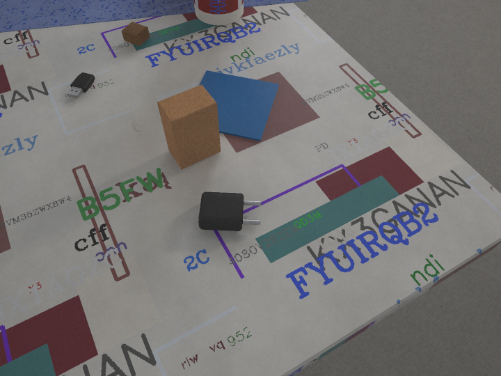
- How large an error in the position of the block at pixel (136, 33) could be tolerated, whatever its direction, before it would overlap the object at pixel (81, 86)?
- 7.1cm.
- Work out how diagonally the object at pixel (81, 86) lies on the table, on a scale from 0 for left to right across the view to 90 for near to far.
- 73°.
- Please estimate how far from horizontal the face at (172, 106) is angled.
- 0°.
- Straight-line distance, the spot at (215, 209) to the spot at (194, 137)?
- 6.9cm.
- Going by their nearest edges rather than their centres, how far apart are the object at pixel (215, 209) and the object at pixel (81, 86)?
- 19.3cm.
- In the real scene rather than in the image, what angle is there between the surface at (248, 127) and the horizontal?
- 0°.
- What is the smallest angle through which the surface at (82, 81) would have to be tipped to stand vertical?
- 89°.
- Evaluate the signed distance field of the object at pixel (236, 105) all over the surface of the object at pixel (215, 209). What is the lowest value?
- 7.3cm.
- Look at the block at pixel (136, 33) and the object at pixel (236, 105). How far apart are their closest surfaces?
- 9.5cm.
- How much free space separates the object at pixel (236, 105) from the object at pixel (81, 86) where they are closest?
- 11.5cm.
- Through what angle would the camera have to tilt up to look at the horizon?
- 56°.
